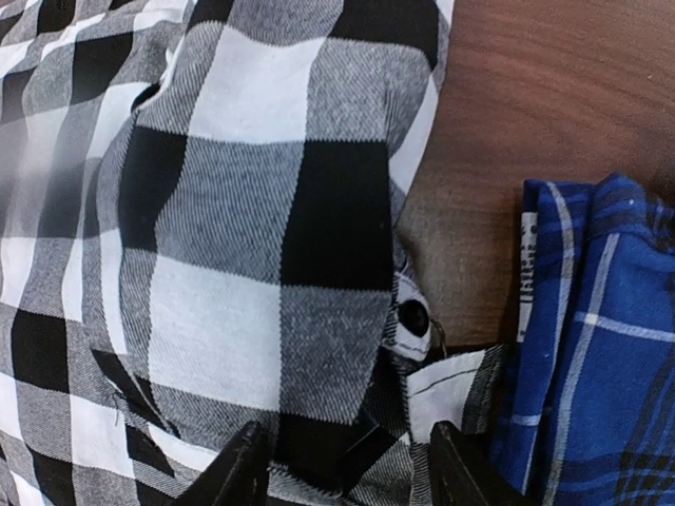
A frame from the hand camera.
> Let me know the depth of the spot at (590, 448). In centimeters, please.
Approximately 8.1 centimeters.
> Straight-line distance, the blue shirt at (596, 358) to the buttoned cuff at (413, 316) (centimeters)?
roughly 6.0 centimeters
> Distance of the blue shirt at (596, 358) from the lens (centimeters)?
It's roughly 8.4 centimeters from the lens.
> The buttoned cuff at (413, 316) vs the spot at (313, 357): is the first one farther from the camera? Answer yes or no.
Yes
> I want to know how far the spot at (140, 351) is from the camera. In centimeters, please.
It's roughly 9.2 centimeters from the lens.
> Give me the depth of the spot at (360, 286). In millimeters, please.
88 millimeters, roughly.
